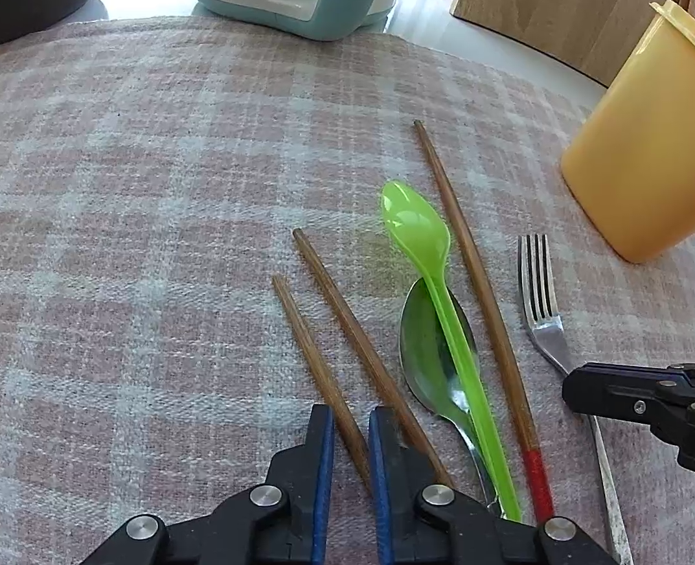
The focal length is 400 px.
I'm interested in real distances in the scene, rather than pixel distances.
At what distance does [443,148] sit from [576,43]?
330mm

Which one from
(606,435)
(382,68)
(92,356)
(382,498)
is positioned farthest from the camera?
(382,68)

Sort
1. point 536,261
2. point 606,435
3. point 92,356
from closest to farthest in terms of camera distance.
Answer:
1. point 92,356
2. point 606,435
3. point 536,261

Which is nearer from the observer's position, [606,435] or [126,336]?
[126,336]

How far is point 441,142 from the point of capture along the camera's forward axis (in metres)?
0.21

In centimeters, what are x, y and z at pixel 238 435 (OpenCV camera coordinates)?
(-3.5, 4.8, 11.7)

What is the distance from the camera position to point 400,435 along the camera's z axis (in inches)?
5.05

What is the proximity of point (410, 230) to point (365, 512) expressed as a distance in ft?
0.33

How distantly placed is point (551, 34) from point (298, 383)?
458 mm

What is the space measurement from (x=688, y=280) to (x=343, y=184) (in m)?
0.28

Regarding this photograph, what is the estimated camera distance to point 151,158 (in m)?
0.16

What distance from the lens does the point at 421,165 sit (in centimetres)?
19.7

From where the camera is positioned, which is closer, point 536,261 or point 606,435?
point 606,435

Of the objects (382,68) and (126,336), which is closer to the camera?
(126,336)

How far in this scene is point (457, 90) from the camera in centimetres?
24.8

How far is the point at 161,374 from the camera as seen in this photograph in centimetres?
12.0

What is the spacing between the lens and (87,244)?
135mm

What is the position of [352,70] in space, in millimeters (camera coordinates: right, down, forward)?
(3, -134, 228)

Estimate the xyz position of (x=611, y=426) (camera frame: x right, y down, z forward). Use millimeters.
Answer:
(126, 65, 150)

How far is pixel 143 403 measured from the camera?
11.4 cm

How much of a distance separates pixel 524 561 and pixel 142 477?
0.11m

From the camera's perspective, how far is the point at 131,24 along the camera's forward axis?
218mm
